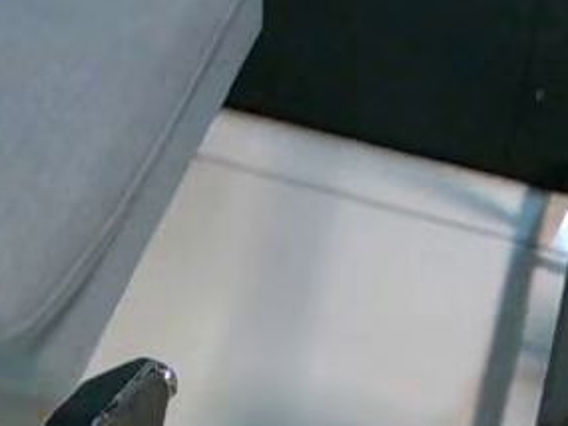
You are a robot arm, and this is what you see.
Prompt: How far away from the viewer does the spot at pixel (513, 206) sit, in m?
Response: 0.889

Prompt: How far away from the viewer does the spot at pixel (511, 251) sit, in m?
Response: 0.851

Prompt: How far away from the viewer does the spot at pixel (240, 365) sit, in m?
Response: 0.762

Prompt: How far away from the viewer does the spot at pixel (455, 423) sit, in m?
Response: 0.727

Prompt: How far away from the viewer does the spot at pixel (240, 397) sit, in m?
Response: 0.741

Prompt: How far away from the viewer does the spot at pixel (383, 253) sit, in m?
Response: 0.846

